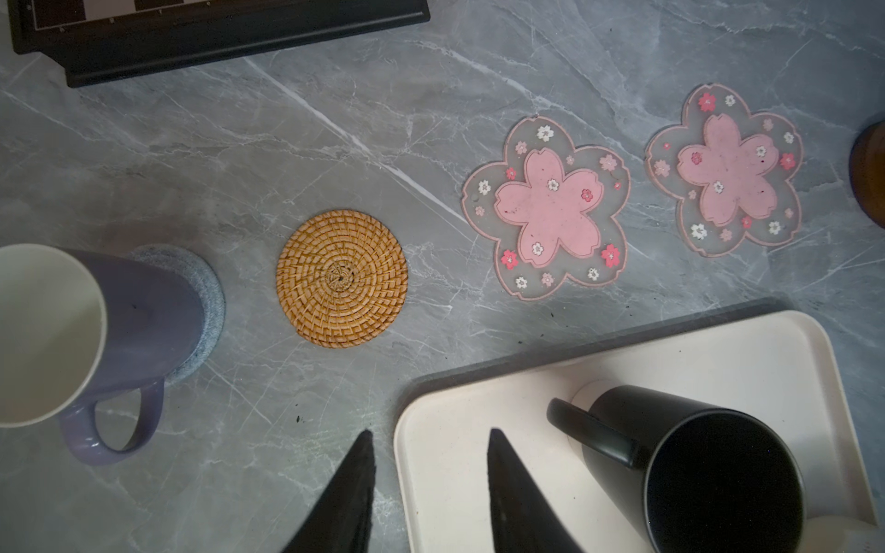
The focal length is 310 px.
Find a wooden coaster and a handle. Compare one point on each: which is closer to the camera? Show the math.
Wooden coaster: pixel (342, 273), depth ≈ 25.9 cm
Handle: pixel (567, 417), depth ≈ 18.5 cm
Depths: 18.5 < 25.9
Answer: handle
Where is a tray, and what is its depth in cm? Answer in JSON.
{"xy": [757, 365], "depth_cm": 27.2}
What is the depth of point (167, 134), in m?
0.27
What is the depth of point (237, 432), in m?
0.25
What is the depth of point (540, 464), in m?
0.26
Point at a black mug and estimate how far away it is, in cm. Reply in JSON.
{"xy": [696, 471], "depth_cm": 20.9}
